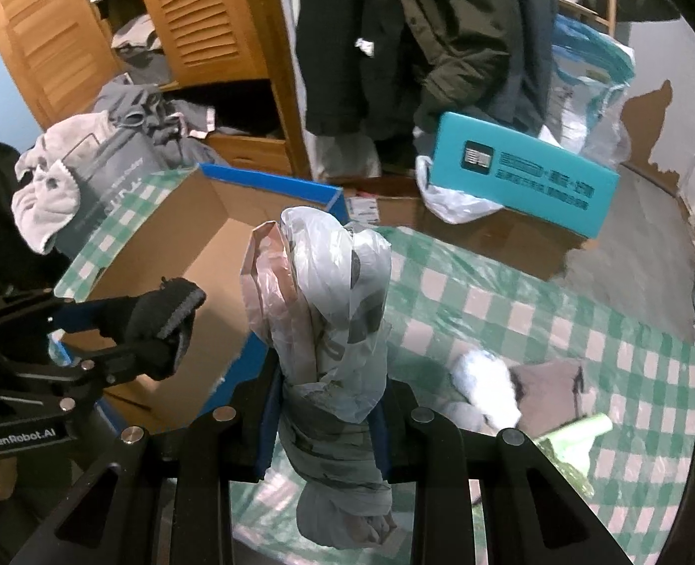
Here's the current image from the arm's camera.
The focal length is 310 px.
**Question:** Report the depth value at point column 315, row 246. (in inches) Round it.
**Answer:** 3

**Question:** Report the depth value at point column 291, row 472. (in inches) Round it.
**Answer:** 10

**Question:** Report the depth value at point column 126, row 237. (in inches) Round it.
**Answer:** 19

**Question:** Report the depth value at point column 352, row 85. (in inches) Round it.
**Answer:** 20

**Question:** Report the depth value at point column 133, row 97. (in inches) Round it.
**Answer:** 25

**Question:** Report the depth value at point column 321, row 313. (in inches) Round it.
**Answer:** 3

